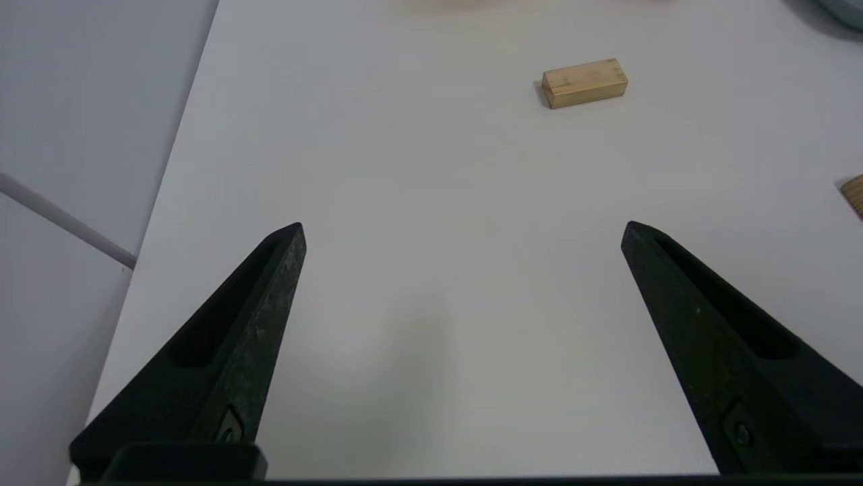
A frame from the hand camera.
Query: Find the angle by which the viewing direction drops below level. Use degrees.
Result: 60 deg
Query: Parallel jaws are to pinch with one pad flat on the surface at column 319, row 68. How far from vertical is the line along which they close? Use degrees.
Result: 0 deg
